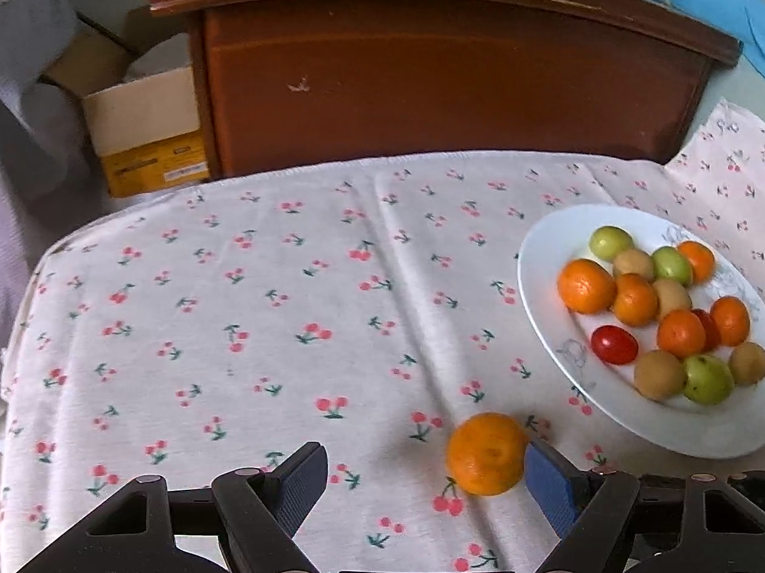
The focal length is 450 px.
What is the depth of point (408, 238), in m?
0.282
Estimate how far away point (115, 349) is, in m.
0.205
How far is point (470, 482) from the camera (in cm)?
17.5
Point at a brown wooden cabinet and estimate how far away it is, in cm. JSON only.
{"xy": [446, 67], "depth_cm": 28.7}
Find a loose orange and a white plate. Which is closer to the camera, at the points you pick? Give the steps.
Loose orange: at (487, 454), depth ≈ 17.2 cm
White plate: at (726, 434), depth ≈ 20.5 cm
Comparison: 17.2 < 20.5
Closer to the camera: loose orange
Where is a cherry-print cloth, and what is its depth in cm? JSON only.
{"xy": [216, 316], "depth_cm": 22.9}
